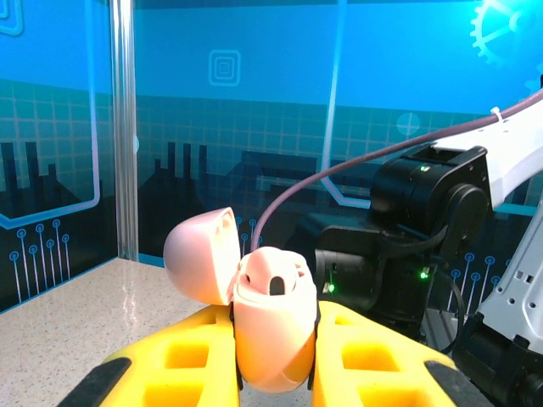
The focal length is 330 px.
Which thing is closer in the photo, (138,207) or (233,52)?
(233,52)

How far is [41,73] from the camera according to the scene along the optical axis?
62.3cm

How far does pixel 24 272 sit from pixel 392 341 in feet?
2.52

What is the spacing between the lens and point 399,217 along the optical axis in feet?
0.86

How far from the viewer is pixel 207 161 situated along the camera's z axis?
30.98 inches

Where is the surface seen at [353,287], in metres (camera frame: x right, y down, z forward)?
(0.057, 0.059, 0.229)

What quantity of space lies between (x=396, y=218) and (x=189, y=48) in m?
0.66

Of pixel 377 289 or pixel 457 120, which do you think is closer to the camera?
pixel 377 289

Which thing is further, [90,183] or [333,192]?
[90,183]

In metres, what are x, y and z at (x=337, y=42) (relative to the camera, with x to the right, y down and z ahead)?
(0.130, -0.318, 0.651)

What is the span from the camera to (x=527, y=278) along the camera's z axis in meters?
0.35

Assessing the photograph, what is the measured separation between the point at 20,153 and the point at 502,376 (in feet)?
2.62

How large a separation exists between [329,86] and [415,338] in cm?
53.6

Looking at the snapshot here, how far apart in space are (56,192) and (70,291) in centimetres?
20.8

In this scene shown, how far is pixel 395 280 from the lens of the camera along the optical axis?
0.828 feet

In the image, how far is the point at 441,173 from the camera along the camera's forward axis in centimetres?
23.6

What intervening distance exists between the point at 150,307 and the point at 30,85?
1.548 feet

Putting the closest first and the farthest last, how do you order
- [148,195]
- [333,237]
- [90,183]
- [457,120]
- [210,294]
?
1. [210,294]
2. [333,237]
3. [457,120]
4. [90,183]
5. [148,195]

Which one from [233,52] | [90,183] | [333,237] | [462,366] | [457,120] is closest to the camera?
[333,237]

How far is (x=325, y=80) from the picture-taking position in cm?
67.2

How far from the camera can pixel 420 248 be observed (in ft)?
0.78

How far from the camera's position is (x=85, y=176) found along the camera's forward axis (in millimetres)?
747

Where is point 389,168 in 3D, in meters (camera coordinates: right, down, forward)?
(0.101, -0.030, 0.281)
